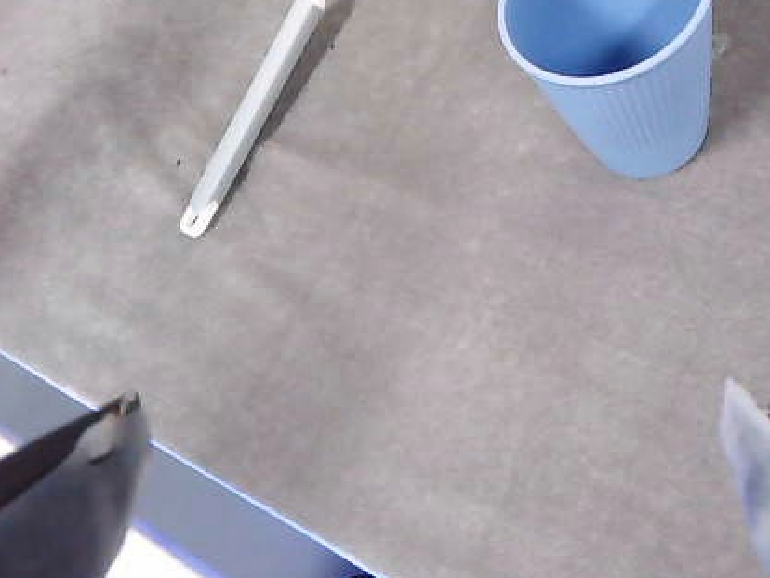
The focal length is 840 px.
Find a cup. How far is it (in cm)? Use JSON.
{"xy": [605, 2], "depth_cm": 36.8}
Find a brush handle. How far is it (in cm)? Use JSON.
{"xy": [225, 164], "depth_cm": 50.0}
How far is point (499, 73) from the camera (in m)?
0.458
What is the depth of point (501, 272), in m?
0.416
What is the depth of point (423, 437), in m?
0.401
